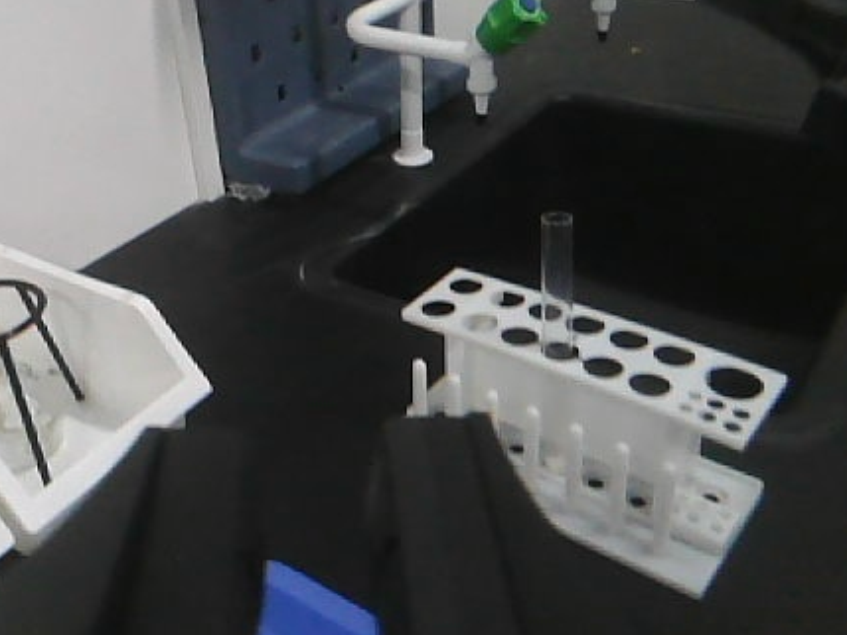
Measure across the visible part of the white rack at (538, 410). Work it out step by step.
True span: about 22.5 cm
Opposite edges: (413, 364), (759, 492)
Apparent span = sqrt((759 - 413)^2 + (492 - 364)^2) = 369 px
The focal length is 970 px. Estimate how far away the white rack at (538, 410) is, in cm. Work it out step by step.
Distance = focal length * true span / apparent span = 970 * 22.5 / 369 = 59.1 cm
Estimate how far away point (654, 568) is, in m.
0.562
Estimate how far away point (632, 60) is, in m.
1.278
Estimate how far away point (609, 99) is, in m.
1.169
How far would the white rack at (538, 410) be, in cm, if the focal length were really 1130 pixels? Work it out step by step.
Distance = focal length * true span / apparent span = 1130 * 22.5 / 369 = 68.9 cm
